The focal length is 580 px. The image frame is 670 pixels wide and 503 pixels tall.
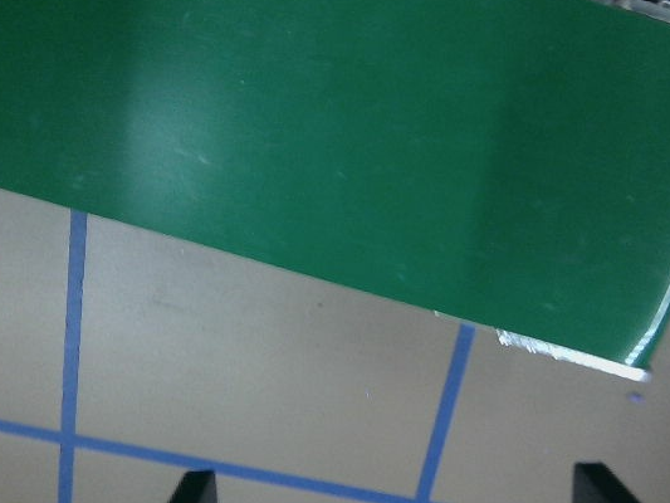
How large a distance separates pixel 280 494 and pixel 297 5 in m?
0.31

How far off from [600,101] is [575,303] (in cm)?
9.3

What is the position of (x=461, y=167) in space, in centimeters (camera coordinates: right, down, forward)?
(5.7, -3.7, 25.9)

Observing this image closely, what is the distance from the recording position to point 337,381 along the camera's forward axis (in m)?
0.37

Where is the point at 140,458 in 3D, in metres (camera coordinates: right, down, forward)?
(-0.133, 0.141, 0.398)

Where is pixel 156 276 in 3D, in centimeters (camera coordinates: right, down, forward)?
(-11.0, 1.5, 36.0)

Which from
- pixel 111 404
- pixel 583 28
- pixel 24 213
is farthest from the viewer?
pixel 111 404

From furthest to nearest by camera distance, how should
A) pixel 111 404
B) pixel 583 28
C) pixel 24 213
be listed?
pixel 111 404 → pixel 24 213 → pixel 583 28

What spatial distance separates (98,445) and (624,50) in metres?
0.39

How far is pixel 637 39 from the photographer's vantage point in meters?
0.24

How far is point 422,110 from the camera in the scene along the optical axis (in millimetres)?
254

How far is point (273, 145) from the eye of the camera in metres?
0.26

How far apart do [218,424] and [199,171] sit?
0.19 metres

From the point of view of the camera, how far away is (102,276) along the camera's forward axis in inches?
14.28

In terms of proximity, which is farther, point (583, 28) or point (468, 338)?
point (468, 338)

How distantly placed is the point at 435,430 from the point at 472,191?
7.23 inches

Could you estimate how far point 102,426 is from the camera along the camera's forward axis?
0.39m

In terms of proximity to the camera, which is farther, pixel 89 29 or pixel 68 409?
pixel 68 409

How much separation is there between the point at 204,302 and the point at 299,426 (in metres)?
0.10

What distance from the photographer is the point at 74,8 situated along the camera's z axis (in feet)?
0.83

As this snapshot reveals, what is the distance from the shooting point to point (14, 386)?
0.39m

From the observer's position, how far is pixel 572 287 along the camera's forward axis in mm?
270
